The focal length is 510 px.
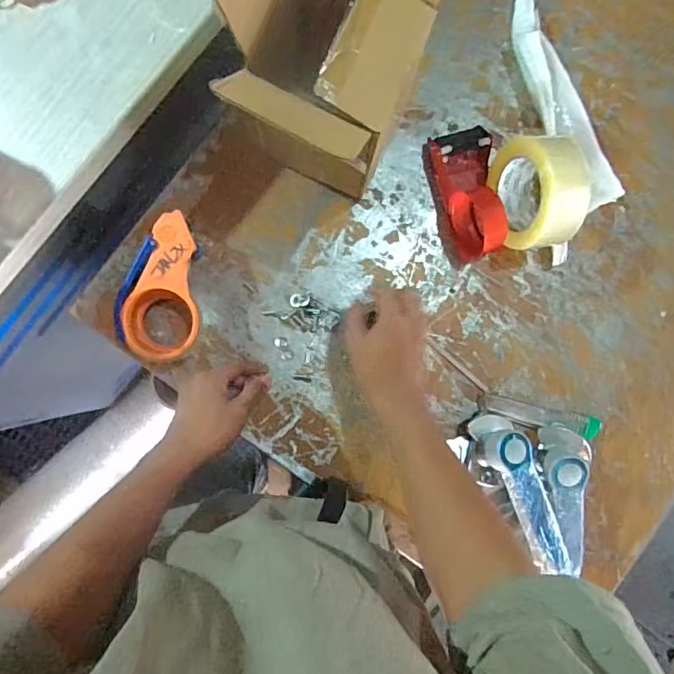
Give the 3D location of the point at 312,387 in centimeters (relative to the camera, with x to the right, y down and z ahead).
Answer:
(-2.8, 6.3, 61.8)

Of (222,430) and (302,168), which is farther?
(302,168)

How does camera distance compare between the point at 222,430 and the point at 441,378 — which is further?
the point at 441,378

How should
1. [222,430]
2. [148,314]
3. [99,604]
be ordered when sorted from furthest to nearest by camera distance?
[148,314] > [222,430] > [99,604]

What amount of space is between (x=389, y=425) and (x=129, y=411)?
34.25 inches

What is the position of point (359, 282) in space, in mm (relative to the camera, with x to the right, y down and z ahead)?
(28, -65, 627)

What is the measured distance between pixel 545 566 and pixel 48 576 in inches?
19.35

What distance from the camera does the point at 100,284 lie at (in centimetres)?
61.8

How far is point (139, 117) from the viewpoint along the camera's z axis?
1.772ft

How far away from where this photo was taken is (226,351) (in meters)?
0.616

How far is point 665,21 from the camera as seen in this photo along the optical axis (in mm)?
668

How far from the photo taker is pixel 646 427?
0.646 m

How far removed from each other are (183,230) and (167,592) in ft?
1.209

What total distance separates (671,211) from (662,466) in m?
0.335

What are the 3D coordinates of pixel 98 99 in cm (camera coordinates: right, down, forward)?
(-23.1, -22.9, 52.3)

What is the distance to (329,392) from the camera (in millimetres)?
620

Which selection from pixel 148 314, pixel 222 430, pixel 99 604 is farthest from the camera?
pixel 148 314

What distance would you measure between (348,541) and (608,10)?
71.6 cm

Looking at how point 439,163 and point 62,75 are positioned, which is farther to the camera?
point 439,163

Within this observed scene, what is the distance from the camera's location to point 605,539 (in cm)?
64.4

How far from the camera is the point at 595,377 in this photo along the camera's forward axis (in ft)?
2.116

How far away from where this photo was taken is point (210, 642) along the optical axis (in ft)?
0.994

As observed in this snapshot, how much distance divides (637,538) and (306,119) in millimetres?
656
